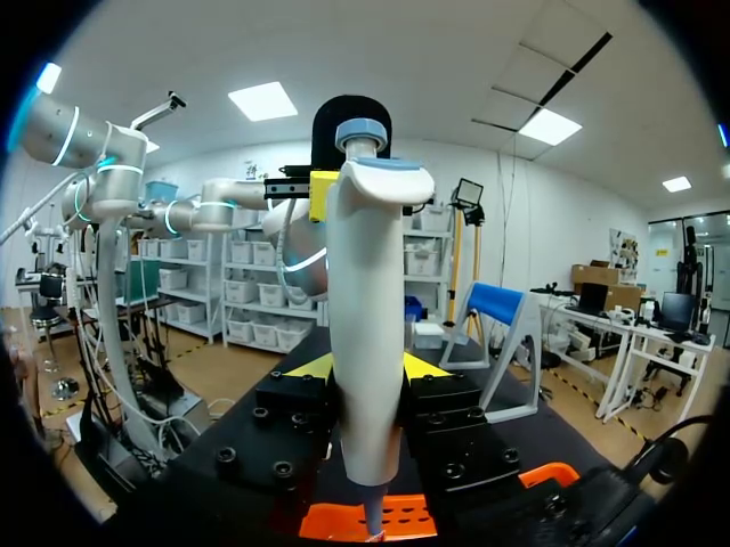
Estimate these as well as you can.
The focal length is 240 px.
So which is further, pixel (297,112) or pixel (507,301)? pixel (297,112)
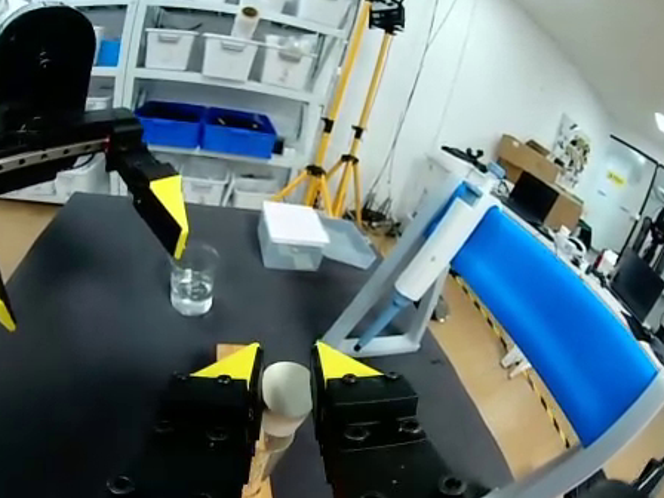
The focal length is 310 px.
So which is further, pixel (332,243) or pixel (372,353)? pixel (332,243)
